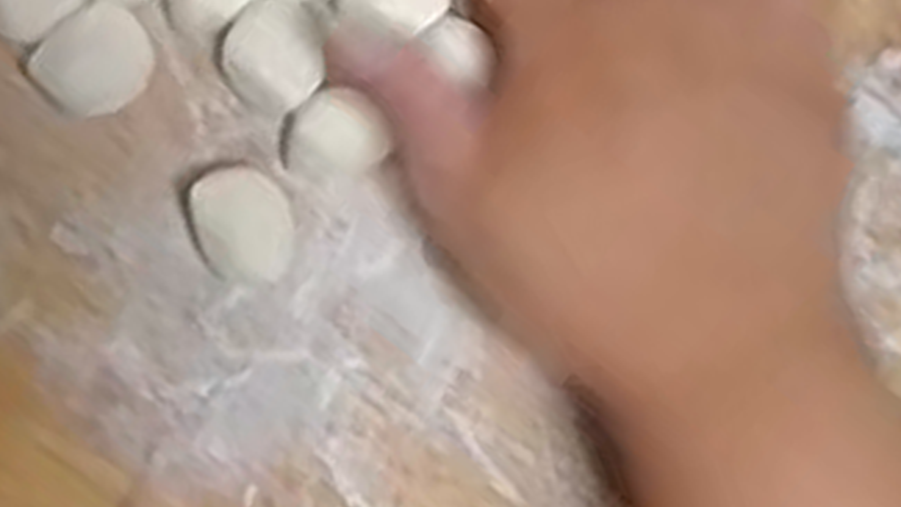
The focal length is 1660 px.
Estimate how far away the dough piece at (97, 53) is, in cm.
40.2
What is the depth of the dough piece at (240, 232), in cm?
39.7
